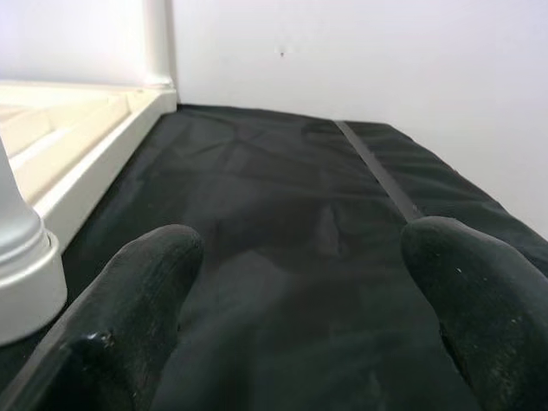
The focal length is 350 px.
Depth ordering question: pixel x=124, y=282 in front of pixel x=265, y=295 relative to the camera? Yep.
How far would I have to move to get from pixel x=302, y=134 to pixel x=153, y=130 in a straight line? Give it in centimeters. 22.1 centimeters.
How far back from the lens is pixel x=473, y=188? Give it in centimeters. 42.4 centimeters.
